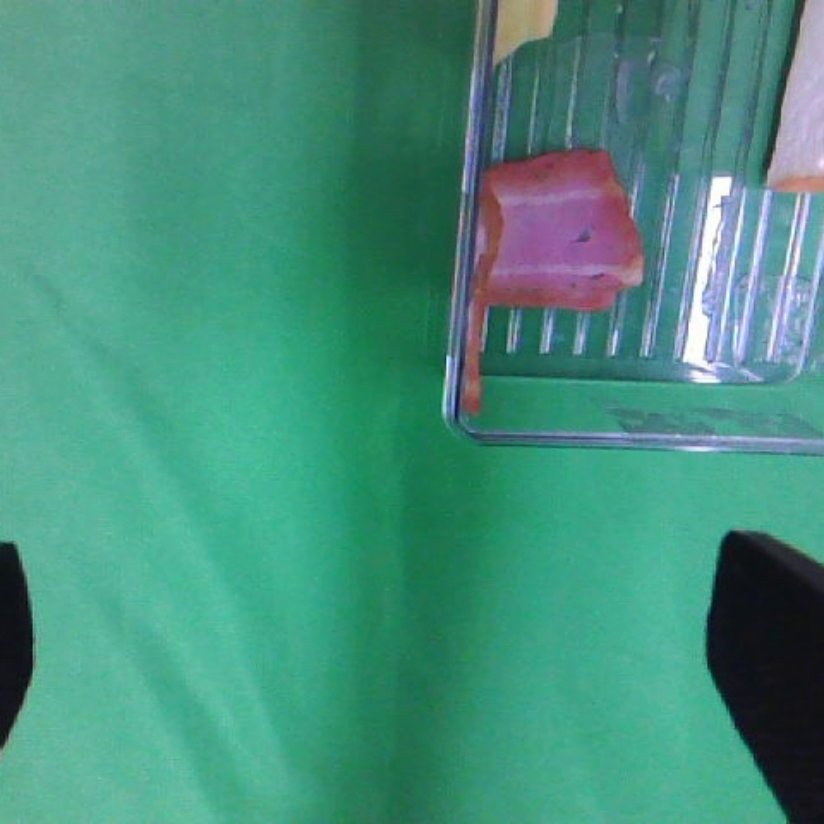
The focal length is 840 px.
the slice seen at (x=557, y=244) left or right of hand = right
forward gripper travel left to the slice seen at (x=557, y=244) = 16 centimeters
